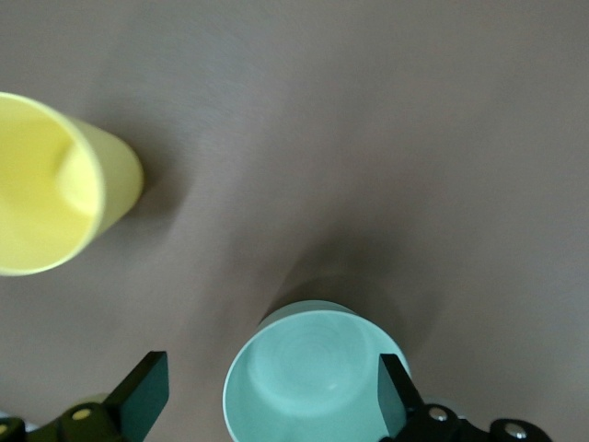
Operator: How far sideways, vertically and forward or back is the yellow cup at (51, 184) from the tool tip (m)?
Robot: left: 0.131; up: 0.082; forward: 0.045
Operator: How far sideways, vertically and forward or back is the bowl at (308, 378) from the tool tip (m)?
Robot: right: 0.018; down: 0.052; forward: 0.081
